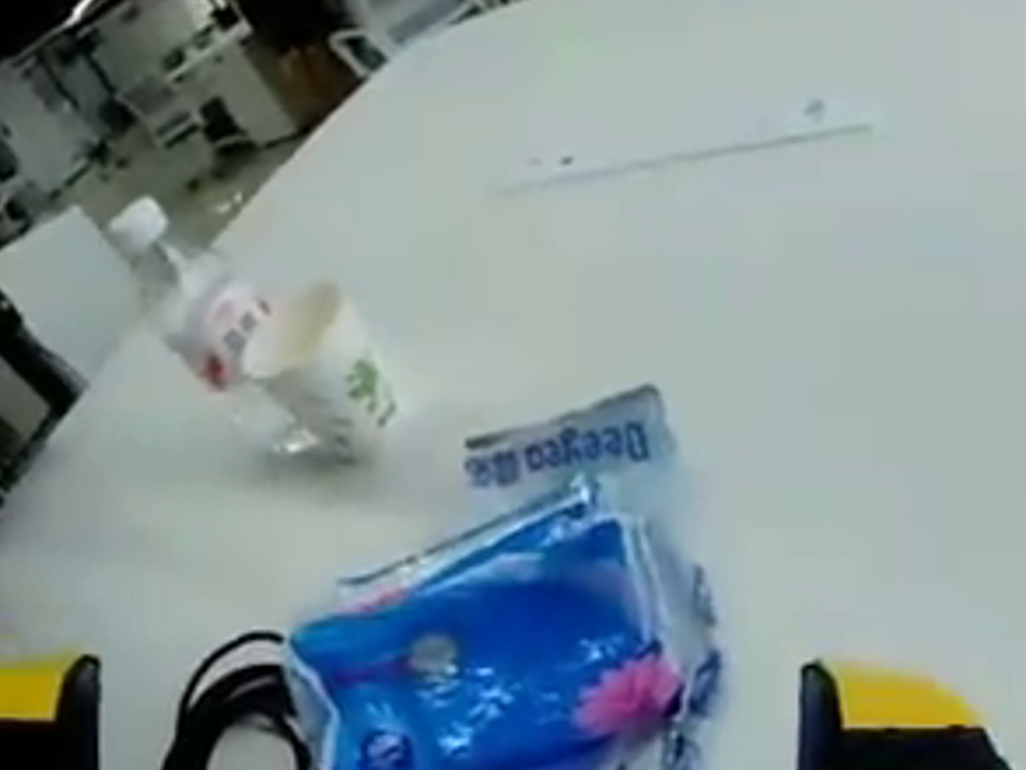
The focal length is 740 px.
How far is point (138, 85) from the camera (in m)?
4.901
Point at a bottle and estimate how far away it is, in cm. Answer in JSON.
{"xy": [208, 313], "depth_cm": 39.6}
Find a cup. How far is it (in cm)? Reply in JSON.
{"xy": [309, 351], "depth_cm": 37.6}
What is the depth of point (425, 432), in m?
0.404
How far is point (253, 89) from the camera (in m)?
4.146
